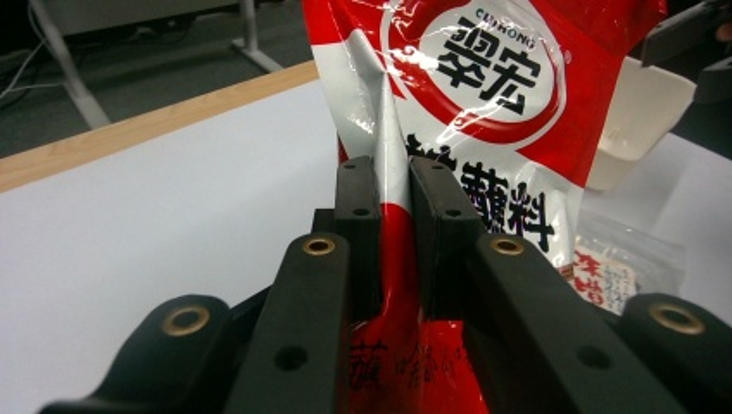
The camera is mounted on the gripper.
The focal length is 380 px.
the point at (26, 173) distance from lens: 13.5 inches
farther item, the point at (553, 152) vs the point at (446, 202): the point at (553, 152)
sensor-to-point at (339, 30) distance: 5.1 inches
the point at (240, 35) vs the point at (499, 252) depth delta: 76.9 inches
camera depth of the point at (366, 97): 5.1 inches
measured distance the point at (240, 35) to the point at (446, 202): 89.1 inches
